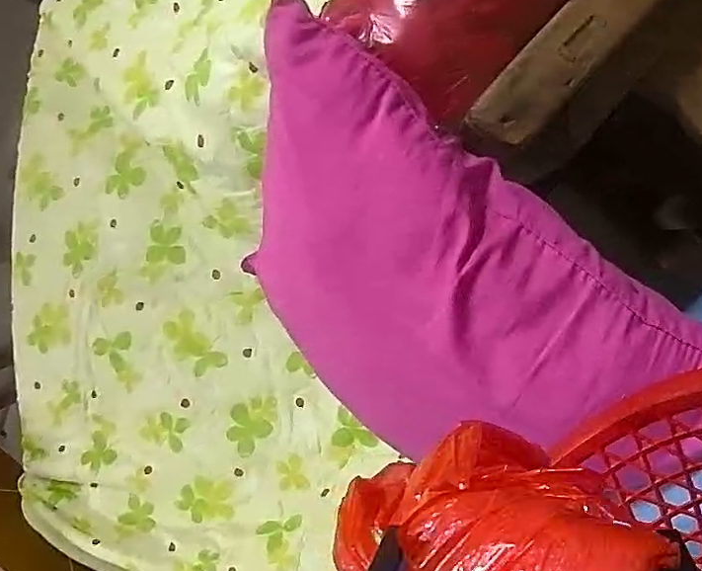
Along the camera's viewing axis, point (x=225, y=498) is 117 centimetres out.
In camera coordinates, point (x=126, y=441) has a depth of 124 centimetres.
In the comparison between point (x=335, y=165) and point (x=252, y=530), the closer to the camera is point (x=335, y=165).
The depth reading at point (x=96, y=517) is 124 centimetres.
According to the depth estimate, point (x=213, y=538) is 113 centimetres from the camera.
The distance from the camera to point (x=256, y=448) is 117 centimetres.
